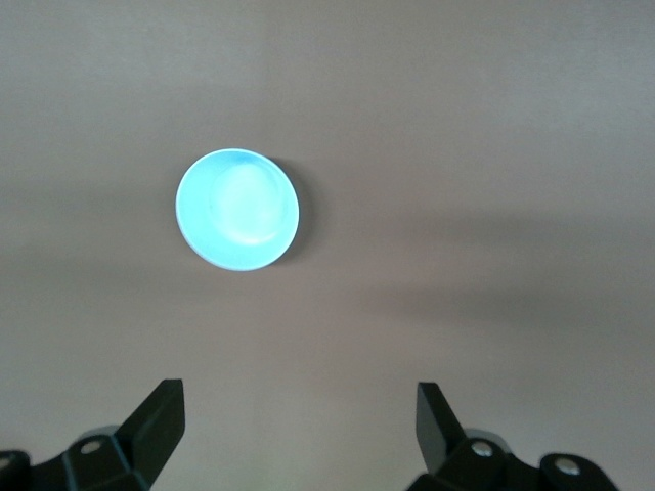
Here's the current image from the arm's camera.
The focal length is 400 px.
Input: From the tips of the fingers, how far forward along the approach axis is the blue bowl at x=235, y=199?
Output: Roughly 26.6 centimeters.
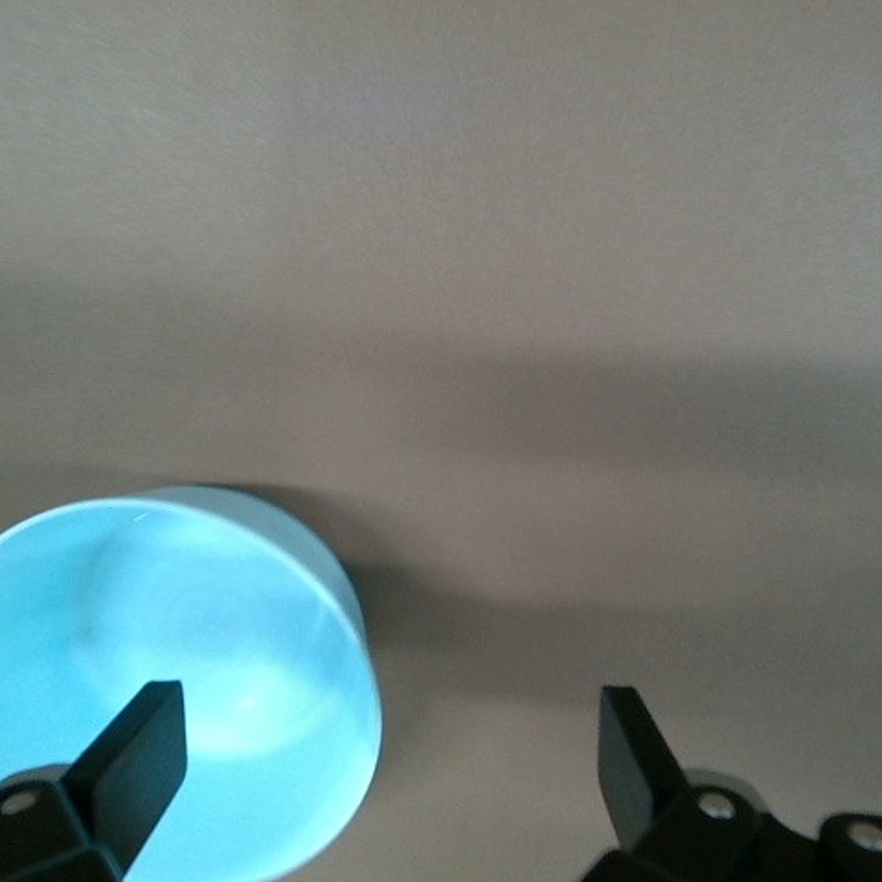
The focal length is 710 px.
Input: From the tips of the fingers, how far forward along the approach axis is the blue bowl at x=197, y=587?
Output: Roughly 5.7 centimeters.
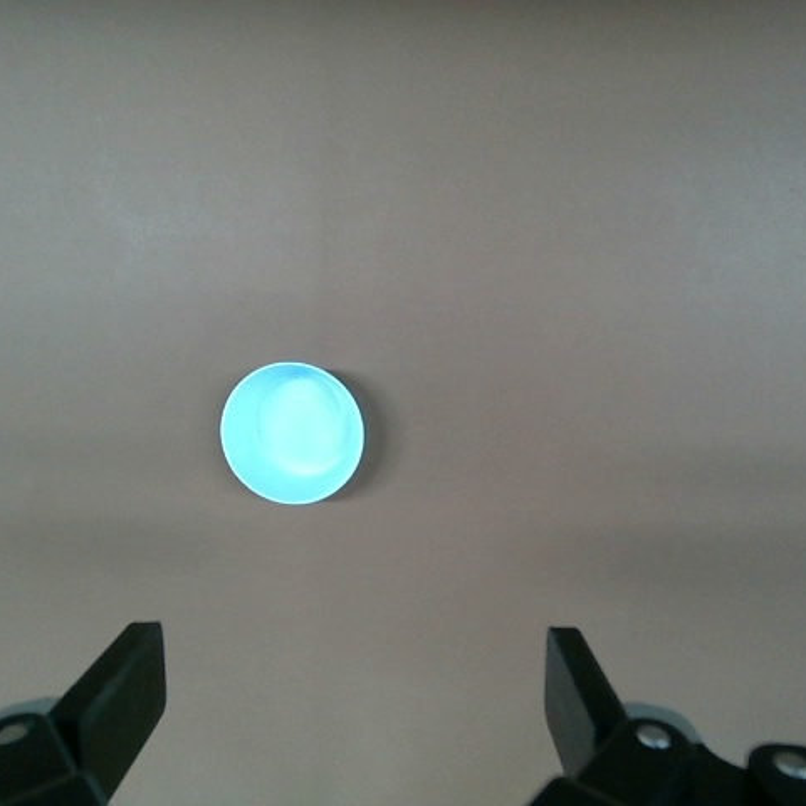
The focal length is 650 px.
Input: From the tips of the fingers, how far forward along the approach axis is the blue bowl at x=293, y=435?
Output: Roughly 41.2 centimeters.
